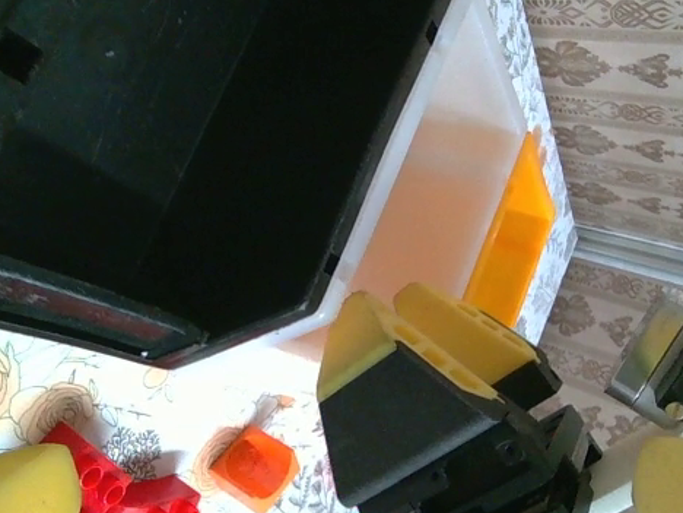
(1) In terms of distance to the camera, which is greater: point (44, 494) or point (321, 294)? Answer in a sentence.
Solution: My answer is point (321, 294).
(2) please estimate depth for point (60, 301)
Answer in a sentence.
Solution: I'd say 15.2 centimetres.
(3) Please estimate how far point (60, 301) lies from point (121, 28). Answer in a sentence.
Solution: I'd say 9.4 centimetres.
(4) Seen from the camera, which is farther off, point (269, 98) or point (418, 499)? Answer in a sentence.
Solution: Point (269, 98) is the more distant one.
(5) depth of point (121, 28)
Tell me briefly.
Solution: 18.7 centimetres.
(6) Is the camera more than 10 centimetres away from point (137, 165)? (yes/no)
Solution: yes
